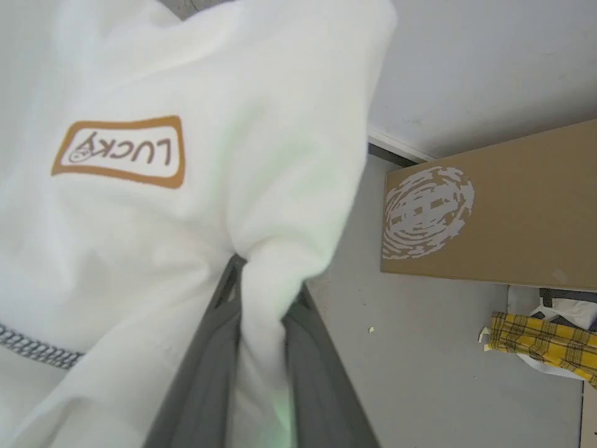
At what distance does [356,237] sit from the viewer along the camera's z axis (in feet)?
2.278

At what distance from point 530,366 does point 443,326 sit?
497 millimetres

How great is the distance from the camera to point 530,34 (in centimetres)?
39.2

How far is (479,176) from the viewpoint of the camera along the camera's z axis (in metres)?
0.612

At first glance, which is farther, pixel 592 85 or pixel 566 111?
pixel 566 111

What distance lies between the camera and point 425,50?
1.414 ft

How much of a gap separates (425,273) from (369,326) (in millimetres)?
167

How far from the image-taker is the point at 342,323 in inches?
25.91

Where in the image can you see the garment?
(20, 248)

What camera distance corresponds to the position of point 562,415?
3.905 ft

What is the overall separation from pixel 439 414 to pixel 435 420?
0.023 metres

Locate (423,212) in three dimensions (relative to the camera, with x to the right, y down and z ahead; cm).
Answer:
(25.9, -2.4, 68.2)

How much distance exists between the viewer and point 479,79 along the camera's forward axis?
48.7 cm

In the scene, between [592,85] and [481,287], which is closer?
[592,85]

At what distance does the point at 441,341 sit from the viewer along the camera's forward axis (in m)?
0.831

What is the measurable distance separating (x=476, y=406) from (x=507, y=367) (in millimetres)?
188

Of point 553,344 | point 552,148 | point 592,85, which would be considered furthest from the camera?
point 553,344

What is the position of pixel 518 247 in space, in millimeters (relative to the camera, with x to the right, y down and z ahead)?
(364, 39, 553)
